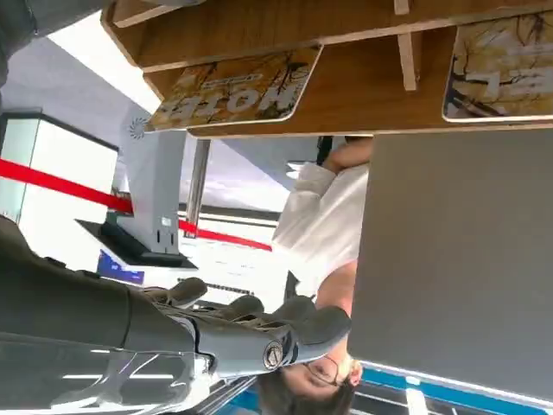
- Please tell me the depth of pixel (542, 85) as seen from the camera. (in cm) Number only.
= 8.4
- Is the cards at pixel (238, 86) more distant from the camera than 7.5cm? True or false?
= true
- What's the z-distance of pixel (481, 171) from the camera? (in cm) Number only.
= 29.6
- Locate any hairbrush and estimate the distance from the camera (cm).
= not visible
